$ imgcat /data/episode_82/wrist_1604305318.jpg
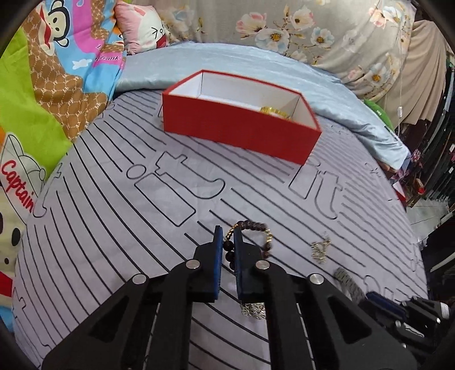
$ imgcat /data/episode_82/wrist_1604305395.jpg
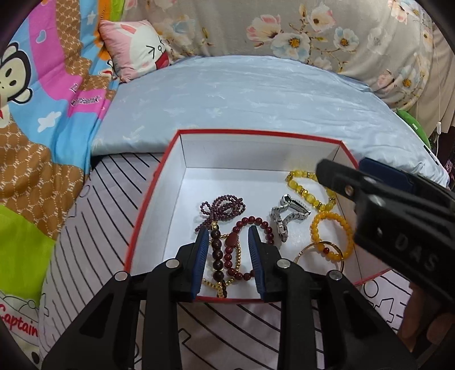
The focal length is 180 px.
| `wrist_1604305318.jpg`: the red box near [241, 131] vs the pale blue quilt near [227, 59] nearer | The red box |
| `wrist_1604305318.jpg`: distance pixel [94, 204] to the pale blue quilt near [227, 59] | 0.692 meters |
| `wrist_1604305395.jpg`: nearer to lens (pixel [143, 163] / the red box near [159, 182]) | The red box near [159, 182] |
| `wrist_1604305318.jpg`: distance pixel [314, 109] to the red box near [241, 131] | 0.308 meters |
